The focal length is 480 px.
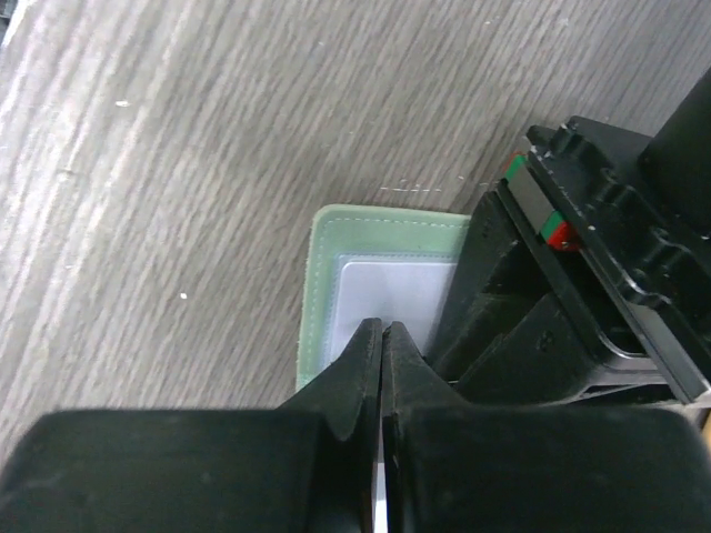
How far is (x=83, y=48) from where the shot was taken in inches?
4.58

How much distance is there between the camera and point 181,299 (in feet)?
0.47

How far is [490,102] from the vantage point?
0.15 meters

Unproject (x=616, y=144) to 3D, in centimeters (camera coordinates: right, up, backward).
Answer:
(6.9, 3.2, -12.1)

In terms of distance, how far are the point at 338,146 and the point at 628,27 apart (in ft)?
0.34

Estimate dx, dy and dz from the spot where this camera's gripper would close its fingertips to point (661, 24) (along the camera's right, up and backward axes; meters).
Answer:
(0.094, 0.100, -0.003)

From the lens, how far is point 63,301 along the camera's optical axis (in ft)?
0.44

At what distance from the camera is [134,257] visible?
5.30 inches

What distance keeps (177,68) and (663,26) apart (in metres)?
0.15

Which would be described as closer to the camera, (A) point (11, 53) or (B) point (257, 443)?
(B) point (257, 443)

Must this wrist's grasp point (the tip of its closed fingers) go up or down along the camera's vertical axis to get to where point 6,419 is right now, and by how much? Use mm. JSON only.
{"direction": "down", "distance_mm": 23}

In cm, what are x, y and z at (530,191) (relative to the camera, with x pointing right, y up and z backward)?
(4.4, 1.9, -11.8)

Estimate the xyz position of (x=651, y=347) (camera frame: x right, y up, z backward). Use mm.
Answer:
(57, -16, -88)

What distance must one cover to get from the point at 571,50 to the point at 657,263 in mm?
87

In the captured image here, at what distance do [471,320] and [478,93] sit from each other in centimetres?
6.9

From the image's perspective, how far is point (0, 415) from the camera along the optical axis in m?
0.14

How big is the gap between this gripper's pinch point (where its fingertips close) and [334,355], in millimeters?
20

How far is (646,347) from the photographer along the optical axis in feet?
0.29

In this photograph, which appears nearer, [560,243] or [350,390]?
[350,390]

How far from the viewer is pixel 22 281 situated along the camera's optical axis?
13.0cm

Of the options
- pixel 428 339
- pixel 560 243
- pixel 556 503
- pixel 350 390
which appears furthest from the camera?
pixel 428 339

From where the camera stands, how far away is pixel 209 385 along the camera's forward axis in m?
0.15

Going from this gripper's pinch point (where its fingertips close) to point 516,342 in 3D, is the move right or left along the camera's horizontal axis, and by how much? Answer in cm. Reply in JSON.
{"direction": "right", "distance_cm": 3.2}

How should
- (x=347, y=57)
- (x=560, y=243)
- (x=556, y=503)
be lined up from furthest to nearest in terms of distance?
(x=347, y=57)
(x=560, y=243)
(x=556, y=503)

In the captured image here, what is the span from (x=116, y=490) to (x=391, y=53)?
0.13 m

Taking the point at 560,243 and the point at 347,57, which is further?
the point at 347,57

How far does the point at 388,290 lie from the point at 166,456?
125mm
